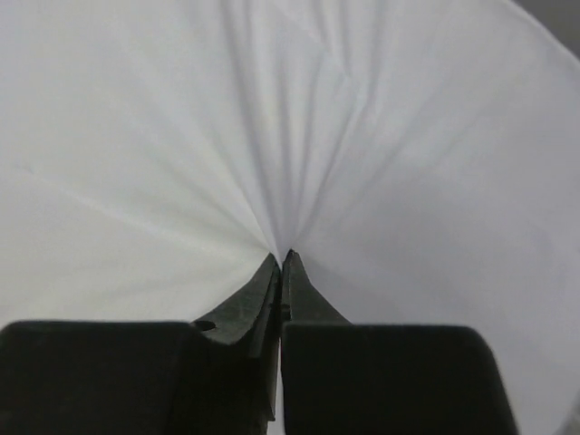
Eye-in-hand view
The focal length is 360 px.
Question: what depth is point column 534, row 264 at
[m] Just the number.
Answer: 0.209

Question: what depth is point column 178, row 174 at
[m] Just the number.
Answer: 0.199

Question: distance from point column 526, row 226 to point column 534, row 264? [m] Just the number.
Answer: 0.023

